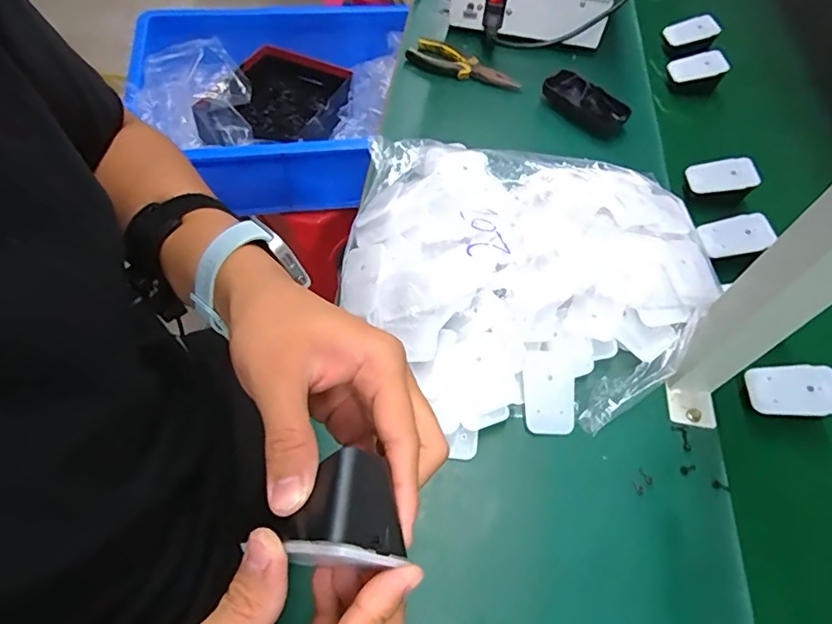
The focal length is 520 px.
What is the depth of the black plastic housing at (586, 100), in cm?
65.5
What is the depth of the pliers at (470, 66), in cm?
69.1
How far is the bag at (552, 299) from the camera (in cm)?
50.1
